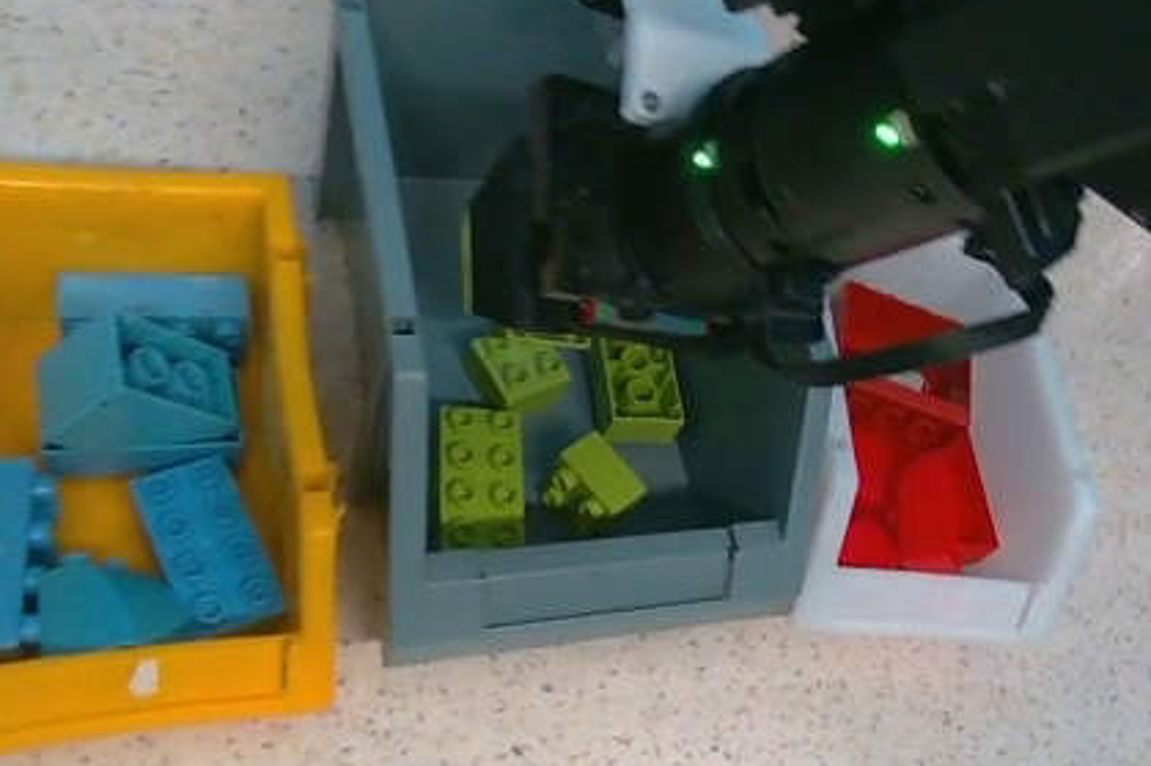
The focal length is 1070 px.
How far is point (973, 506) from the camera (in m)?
0.481
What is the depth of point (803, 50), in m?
0.243
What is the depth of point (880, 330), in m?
0.487
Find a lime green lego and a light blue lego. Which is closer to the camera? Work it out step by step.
Lime green lego: at (638, 407), depth ~ 44.8 cm
Light blue lego: at (212, 553), depth ~ 36.0 cm
Comparison: 36.0 < 44.8
Closer: light blue lego
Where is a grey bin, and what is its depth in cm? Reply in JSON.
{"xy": [443, 37], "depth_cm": 42.4}
